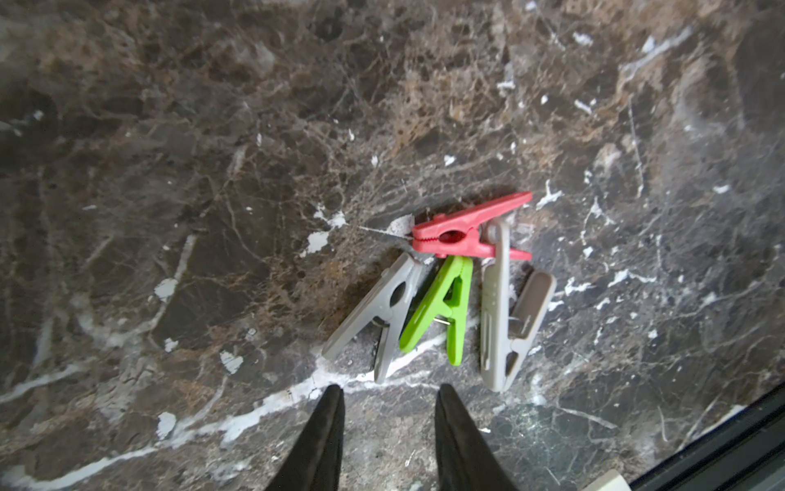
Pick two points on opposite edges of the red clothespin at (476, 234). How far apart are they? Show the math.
Actual span ≈ 2.1 cm
Edge pixels: (469, 208), (482, 257)
Span in pixels = √((482 − 469)² + (257 − 208)²) = 51 px
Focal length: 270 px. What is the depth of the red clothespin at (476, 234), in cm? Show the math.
Distance = focal length × actual span / span in pixels = 270 × 2.1 / 51 = 11.1 cm
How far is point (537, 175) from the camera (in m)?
0.131
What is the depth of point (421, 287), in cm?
13.1
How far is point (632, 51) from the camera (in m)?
0.129
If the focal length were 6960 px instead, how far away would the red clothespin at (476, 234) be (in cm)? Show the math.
Distance = focal length × actual span / span in pixels = 6960 × 2.1 / 51 = 286.6 cm
